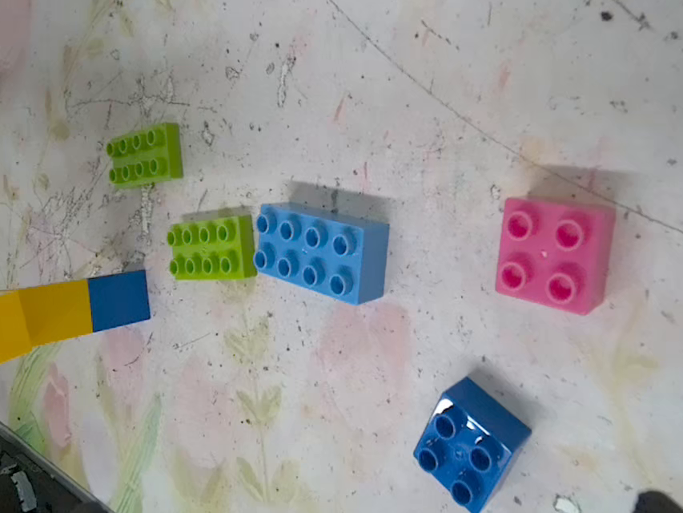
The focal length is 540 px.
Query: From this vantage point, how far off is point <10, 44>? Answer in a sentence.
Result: The depth is 470 millimetres.
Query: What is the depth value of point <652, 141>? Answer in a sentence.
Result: I'd say 168 millimetres.
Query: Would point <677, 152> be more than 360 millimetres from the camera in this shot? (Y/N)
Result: N
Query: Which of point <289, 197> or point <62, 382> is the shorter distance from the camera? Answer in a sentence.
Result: Point <289, 197> is nearer.
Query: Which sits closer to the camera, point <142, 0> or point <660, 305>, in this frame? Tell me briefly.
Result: Closer: point <660, 305>
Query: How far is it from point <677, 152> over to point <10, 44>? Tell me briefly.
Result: Around 518 millimetres, point to point.
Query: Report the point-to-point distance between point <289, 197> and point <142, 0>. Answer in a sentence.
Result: The distance is about 172 millimetres.
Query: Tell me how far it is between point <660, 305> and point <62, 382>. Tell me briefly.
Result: Around 455 millimetres, point to point.
